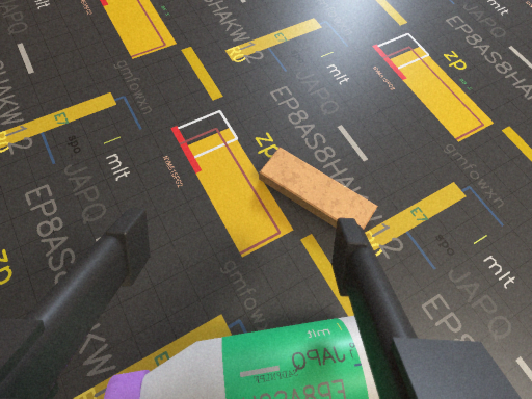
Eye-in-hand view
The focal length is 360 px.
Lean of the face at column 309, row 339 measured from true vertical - 47 degrees
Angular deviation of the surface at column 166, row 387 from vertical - 56 degrees
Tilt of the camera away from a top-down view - 25 degrees
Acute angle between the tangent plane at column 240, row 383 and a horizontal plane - 11 degrees
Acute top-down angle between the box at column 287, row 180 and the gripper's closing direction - 32 degrees
